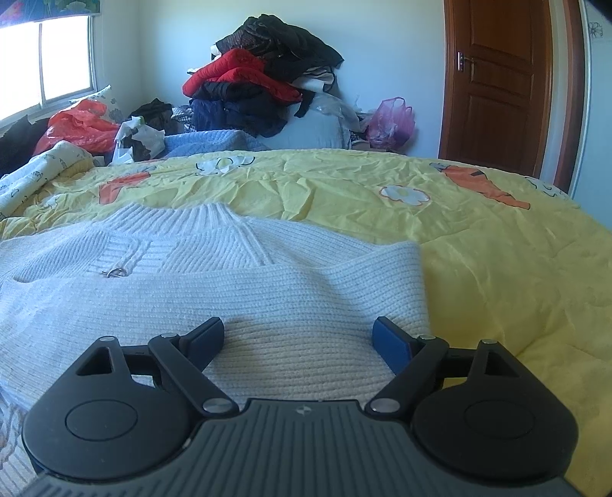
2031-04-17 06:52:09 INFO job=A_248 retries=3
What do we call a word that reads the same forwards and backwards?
A word like that is called a palindrome.

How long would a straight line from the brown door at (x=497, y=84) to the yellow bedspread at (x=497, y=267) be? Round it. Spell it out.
two hundred seven centimetres

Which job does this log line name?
The log line names job A_248.

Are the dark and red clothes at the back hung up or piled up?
Piled up.

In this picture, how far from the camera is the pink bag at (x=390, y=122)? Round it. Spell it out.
one hundred fifty-six centimetres

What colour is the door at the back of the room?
Brown.

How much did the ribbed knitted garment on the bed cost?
Can't tell from the photo.

